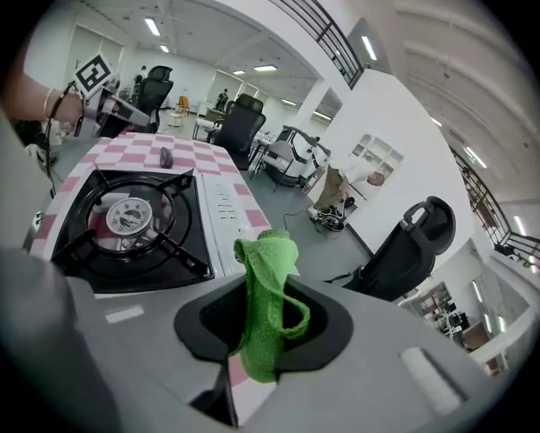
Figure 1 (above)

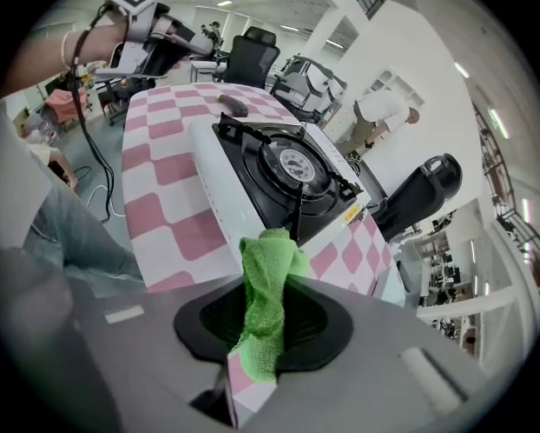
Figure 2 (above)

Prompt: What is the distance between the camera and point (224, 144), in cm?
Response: 16 cm

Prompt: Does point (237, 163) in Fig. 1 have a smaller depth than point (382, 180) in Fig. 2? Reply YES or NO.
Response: YES

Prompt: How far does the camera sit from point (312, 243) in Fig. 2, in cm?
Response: 15 cm

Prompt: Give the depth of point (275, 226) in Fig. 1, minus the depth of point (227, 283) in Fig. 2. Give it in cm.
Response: 160 cm

